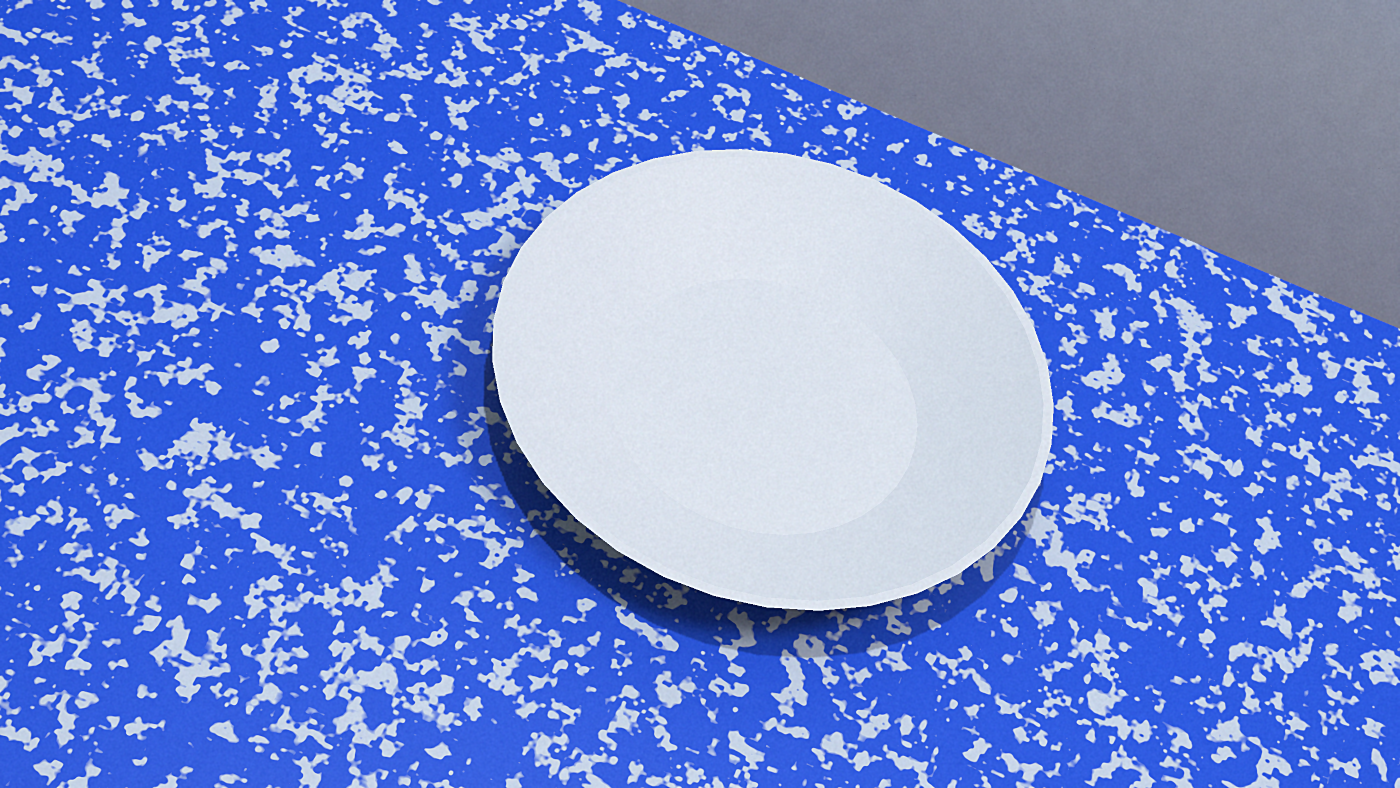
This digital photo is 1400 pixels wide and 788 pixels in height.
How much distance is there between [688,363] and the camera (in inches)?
26.15

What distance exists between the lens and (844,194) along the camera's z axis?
69.3 centimetres

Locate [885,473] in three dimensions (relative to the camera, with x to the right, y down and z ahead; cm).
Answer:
(5.3, 2.3, 65.3)

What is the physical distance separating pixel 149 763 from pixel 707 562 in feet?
0.501

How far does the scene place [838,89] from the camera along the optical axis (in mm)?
935

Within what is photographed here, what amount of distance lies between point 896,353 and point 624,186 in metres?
0.095

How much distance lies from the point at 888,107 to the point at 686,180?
0.265m

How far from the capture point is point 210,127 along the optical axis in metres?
0.691

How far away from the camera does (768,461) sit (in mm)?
648

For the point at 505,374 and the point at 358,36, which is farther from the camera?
the point at 358,36

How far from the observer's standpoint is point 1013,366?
665 millimetres

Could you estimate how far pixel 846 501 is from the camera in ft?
2.116

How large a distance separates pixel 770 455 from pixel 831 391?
31 millimetres

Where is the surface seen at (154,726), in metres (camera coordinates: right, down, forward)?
(-0.137, 0.083, 0.572)

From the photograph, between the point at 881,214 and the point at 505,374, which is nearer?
the point at 505,374

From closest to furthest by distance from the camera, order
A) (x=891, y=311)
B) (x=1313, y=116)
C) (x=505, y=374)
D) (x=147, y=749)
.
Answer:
(x=147, y=749) → (x=505, y=374) → (x=891, y=311) → (x=1313, y=116)

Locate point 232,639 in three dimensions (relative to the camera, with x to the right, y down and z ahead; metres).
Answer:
(-0.121, 0.063, 0.590)

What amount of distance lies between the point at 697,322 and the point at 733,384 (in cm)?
2.4

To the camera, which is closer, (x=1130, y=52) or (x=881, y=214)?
(x=881, y=214)

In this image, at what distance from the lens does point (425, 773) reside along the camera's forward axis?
1.894 ft

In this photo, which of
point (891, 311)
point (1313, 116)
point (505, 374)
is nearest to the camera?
point (505, 374)

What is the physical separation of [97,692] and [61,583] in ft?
0.110

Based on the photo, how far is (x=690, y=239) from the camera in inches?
26.93
